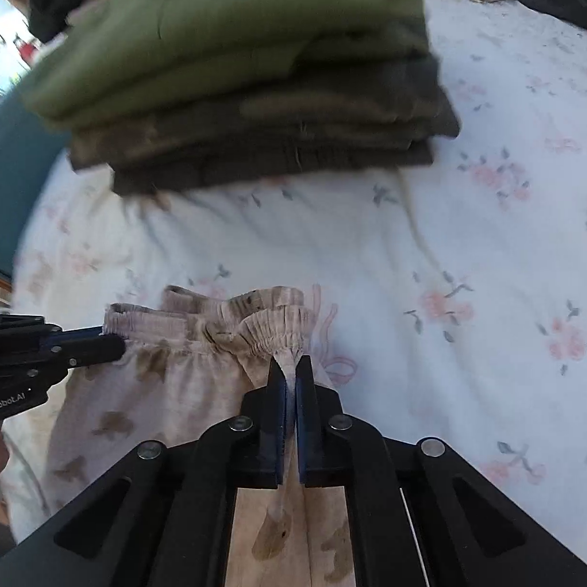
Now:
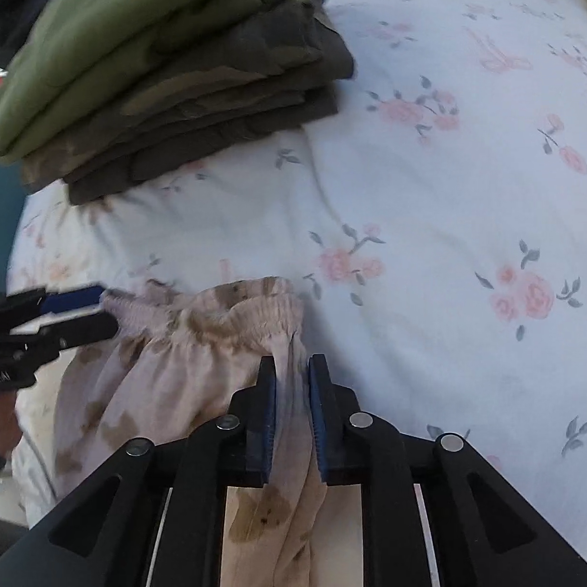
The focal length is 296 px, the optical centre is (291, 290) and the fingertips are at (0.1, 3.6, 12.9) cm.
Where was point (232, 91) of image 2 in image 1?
[357, 124]
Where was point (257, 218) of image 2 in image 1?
[354, 249]
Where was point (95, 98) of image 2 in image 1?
[202, 87]
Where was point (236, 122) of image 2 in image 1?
[339, 151]
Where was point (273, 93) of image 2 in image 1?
[391, 134]
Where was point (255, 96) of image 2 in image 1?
[373, 133]
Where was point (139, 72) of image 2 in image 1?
[269, 76]
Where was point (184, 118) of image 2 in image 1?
[297, 135]
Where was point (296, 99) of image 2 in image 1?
[404, 145]
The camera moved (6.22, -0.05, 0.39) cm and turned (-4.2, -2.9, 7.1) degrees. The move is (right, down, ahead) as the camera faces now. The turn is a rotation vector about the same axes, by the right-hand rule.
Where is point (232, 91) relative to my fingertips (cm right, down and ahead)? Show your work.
Same point in image 1: (357, 124)
Lens distortion: too large to triangulate
Depth by eye ≈ 13.2 cm
Right of the camera ≈ -3.2 cm
Down from the camera ≈ -10.8 cm
From the fingertips = (right, down, depth) - fingertips = (-3.2, -10.8, 13.2) - (0.1, 3.6, 12.9) = (-3.3, -14.4, 0.3) cm
Would the fingertips close on that exact spot? no
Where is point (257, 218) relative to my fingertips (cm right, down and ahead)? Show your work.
Same point in image 1: (354, 249)
Lens distortion: small
Without the rotation = (354, 249) rotated by (4.2, 2.9, -7.1) degrees = (364, 217)
Parallax in x = 364 - 257 = 107 px
Pixels from centre = 364 - 291 = 73 px
Depth = (focal length × move right - pixels from centre × move ahead) / parallax = (296 × 6.22 - 73 × 0.39) / 107 = (1841.12 - 28.47) / 107 = 1812.65 / 107 = 16.9 cm
Right of the camera = (x - centre x) × depth / focal length = (257 - 291) × 16.9 / 296 = -1.9 cm
Down from the camera = (y - centre y) × depth / focal length = (218 - 290) × 16.9 / 296 = -4.1 cm
From the fingertips = (right, down, depth) - fingertips = (-1.9, -4.1, 16.9) - (0.1, 3.6, 12.9) = (-2.0, -7.7, 4.0) cm
Would the fingertips close on that exact spot? no
